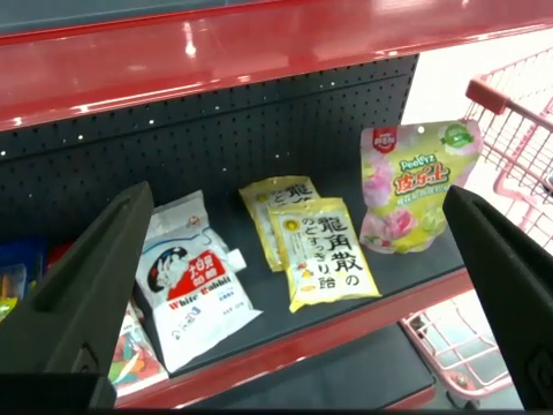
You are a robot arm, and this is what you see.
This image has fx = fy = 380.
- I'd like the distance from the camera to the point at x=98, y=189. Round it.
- Approximately 0.58m.
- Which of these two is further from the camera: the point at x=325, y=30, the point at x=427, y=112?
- The point at x=427, y=112.
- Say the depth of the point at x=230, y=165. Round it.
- Approximately 0.65m.
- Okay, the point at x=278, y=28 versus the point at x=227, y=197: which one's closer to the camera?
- The point at x=278, y=28.
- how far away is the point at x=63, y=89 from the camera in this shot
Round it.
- Approximately 0.18m.
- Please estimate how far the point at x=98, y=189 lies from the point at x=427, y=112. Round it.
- Approximately 0.62m.
